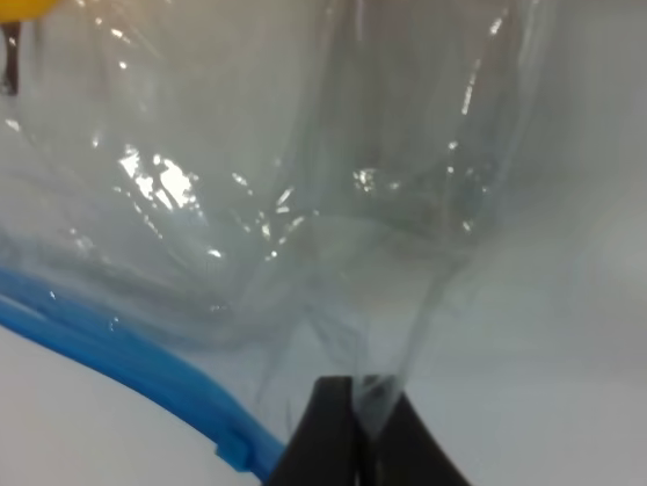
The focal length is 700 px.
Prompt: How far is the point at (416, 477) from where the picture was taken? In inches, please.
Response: About 3.3 inches from the camera.

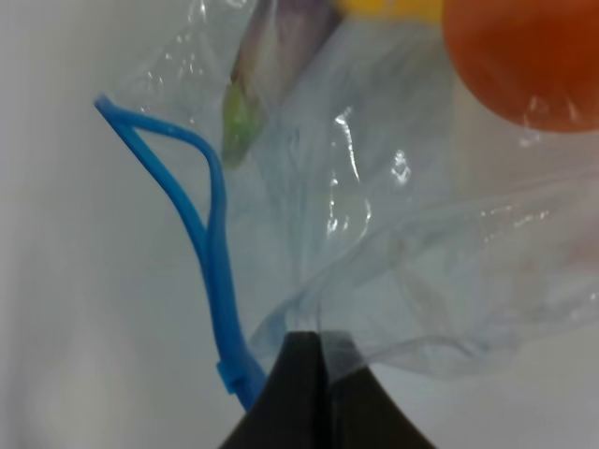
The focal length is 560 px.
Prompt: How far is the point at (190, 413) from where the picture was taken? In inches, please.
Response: About 13.1 inches from the camera.

